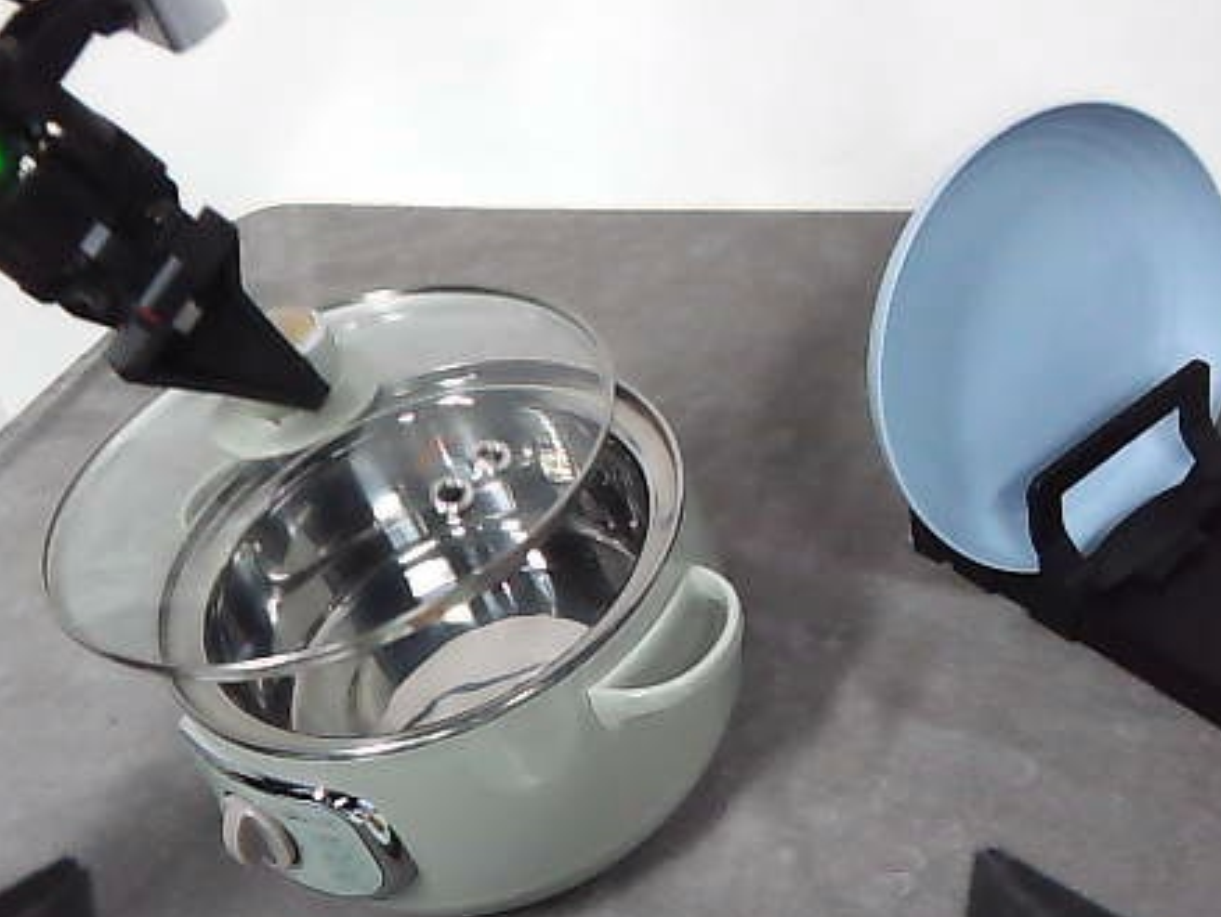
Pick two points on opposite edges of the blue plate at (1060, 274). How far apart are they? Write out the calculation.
Real size ≈ 19.4 cm
Opposite edges: (887, 462), (1210, 183)
Size in the image = sqrt((1210 - 887)^2 + (462 - 183)^2) = 427 px
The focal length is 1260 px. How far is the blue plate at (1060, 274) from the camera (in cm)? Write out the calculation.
Depth = focal length * real size / size in the image = 1260 * 19.4 / 427 = 57.2 cm
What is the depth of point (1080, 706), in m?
0.542
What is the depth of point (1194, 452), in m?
0.577
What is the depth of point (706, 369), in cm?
78.4
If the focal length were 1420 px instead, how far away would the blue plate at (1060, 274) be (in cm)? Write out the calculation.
Depth = focal length * real size / size in the image = 1420 * 19.4 / 427 = 64.5 cm
